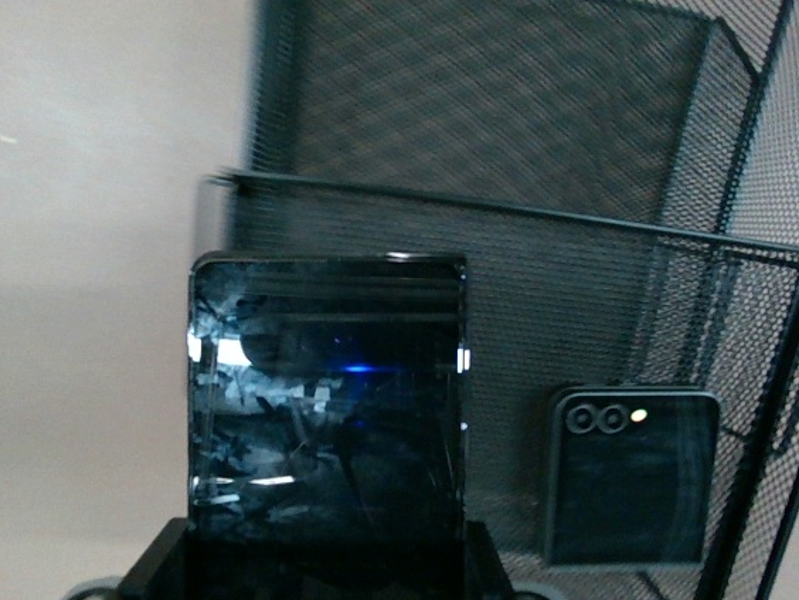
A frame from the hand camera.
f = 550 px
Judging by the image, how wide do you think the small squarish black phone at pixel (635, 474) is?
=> 7.1cm
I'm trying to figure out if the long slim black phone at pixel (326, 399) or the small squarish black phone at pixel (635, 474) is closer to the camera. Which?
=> the long slim black phone
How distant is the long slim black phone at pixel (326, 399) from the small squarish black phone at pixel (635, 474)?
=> 15.8cm
